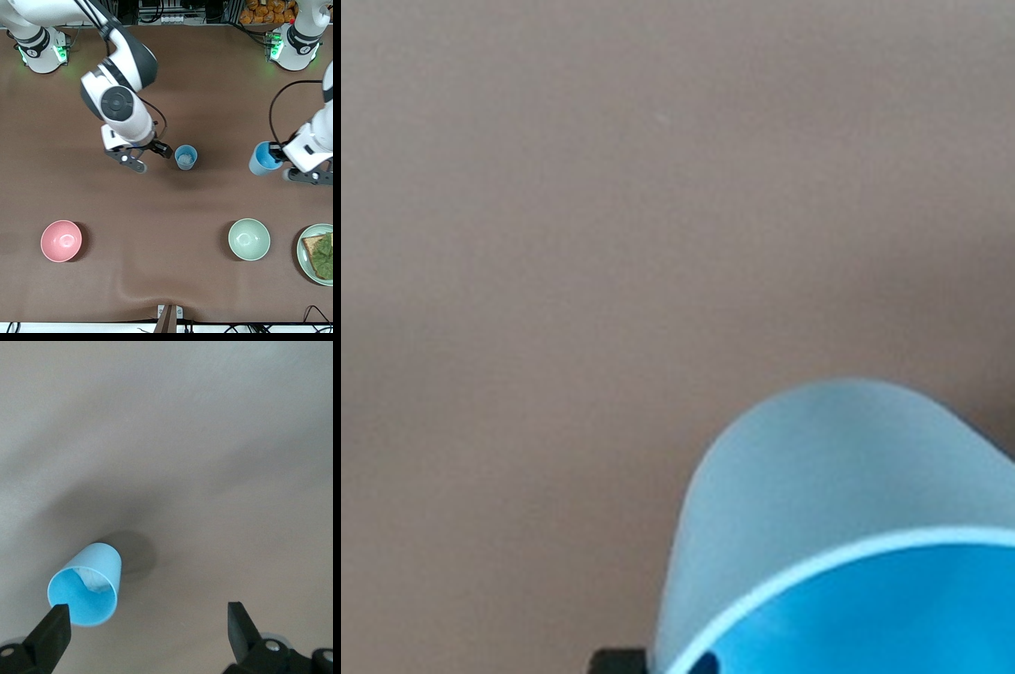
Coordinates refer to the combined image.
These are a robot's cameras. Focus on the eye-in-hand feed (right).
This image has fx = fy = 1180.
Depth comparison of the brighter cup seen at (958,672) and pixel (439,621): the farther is pixel (439,621).
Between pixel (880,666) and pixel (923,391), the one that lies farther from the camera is pixel (923,391).
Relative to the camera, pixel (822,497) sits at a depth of 15.2 cm.
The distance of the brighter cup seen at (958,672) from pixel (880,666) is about 1.6 cm.
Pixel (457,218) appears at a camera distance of 44.0 cm.
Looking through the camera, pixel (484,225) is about 44.1 cm away.
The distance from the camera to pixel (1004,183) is 45.1 cm.
